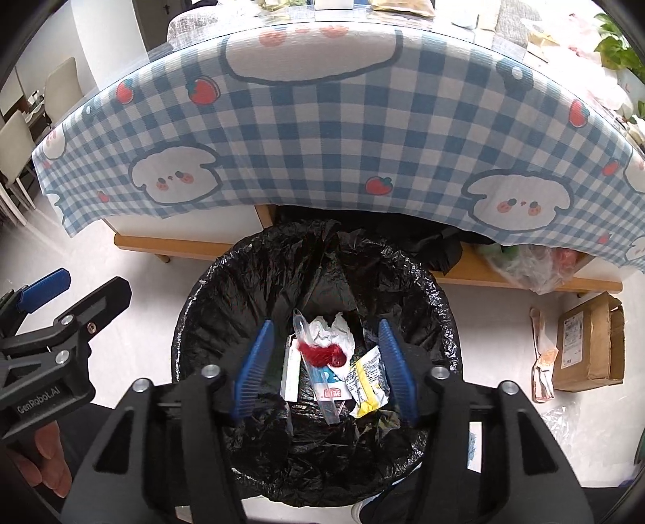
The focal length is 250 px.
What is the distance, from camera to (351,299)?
319 millimetres

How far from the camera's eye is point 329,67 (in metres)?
0.11

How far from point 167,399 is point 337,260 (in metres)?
0.22

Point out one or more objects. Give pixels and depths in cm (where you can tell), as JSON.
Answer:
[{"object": "blue checked cloth", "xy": [363, 140], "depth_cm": 15.9}, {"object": "yellow packet", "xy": [369, 379], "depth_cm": 33.4}, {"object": "cardboard box", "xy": [583, 342]}, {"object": "black bag", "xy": [202, 306], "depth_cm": 24.1}, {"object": "clear tube", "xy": [318, 374]}]

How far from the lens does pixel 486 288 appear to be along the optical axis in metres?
0.49

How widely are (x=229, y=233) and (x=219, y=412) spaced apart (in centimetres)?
32.6

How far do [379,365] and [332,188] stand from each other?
0.878 feet

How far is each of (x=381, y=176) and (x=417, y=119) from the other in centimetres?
6.1

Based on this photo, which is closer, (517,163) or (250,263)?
(517,163)

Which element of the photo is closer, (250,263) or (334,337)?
(250,263)

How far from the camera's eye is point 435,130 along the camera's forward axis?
139 millimetres

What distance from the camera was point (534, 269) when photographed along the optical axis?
10.48 inches

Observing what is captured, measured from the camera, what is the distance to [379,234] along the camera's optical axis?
0.26 metres

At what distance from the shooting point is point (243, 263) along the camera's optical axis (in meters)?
0.26

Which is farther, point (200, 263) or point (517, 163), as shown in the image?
point (200, 263)

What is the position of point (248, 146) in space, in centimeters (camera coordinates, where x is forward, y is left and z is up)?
(17.3, 6.3, 9.1)

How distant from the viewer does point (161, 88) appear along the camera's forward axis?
0.380ft

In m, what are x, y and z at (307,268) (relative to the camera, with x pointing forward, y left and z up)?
(0.304, 0.026, -0.007)
